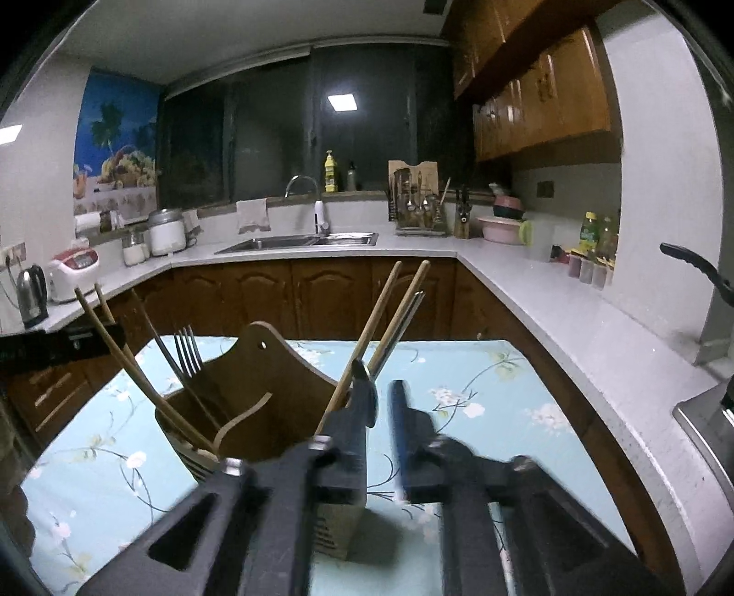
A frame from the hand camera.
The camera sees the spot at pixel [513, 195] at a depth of 159 centimeters.
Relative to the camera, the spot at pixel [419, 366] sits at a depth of 45 centimeters.
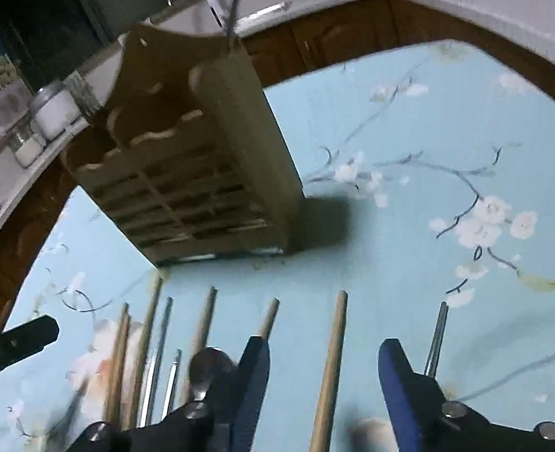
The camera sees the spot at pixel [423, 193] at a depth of 23 centimeters.
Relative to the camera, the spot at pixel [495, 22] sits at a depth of 34 centimeters.
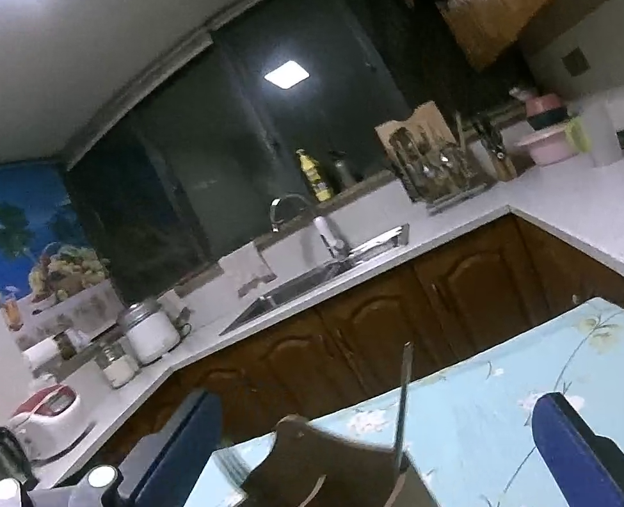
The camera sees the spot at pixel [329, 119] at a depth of 189 centimeters.
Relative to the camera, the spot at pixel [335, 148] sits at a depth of 189 centimeters.
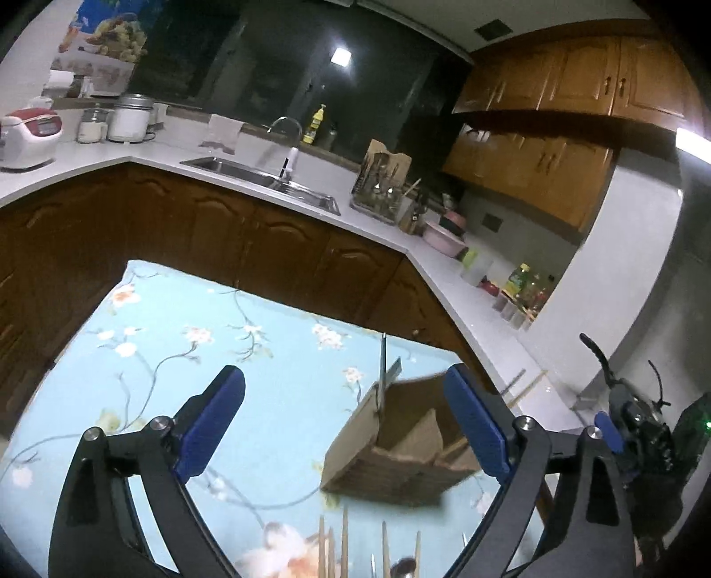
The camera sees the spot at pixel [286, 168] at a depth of 141 centimeters.
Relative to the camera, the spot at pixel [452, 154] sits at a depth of 158 centimeters.
